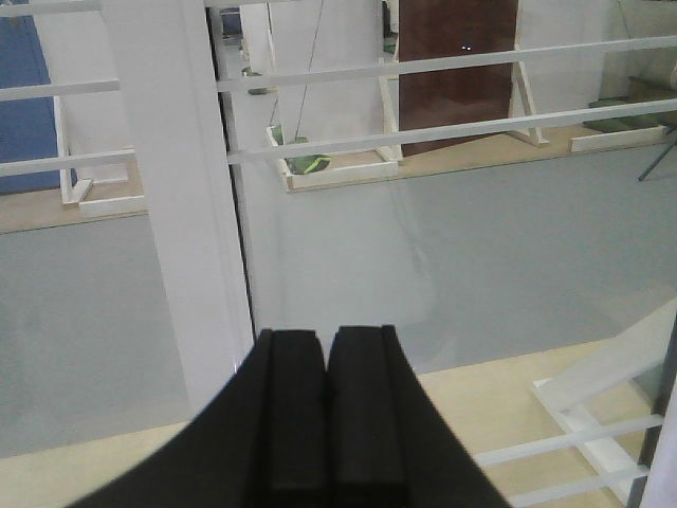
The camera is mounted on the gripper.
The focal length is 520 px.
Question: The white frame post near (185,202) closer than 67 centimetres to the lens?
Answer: yes

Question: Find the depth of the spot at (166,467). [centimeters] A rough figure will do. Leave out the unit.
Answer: 8

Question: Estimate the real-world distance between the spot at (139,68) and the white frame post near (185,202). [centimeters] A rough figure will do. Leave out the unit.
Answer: 12

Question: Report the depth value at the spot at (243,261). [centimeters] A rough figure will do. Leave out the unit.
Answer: 51

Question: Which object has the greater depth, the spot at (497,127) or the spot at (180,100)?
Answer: spot at (497,127)

